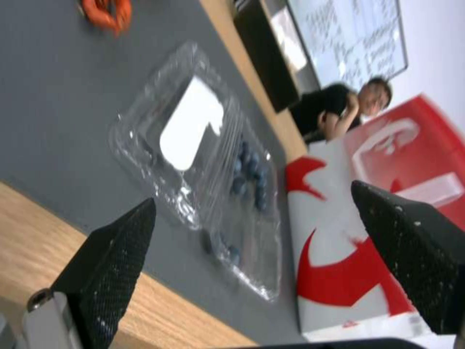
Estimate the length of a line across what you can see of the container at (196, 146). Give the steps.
Real size ≈ 27.7 cm
Edges: (144, 86), (280, 242)
Apparent size = √((280 − 144)² + (242 − 86)²) = 207 px
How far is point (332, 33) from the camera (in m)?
2.528
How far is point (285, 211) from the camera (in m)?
0.473
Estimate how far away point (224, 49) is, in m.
0.470
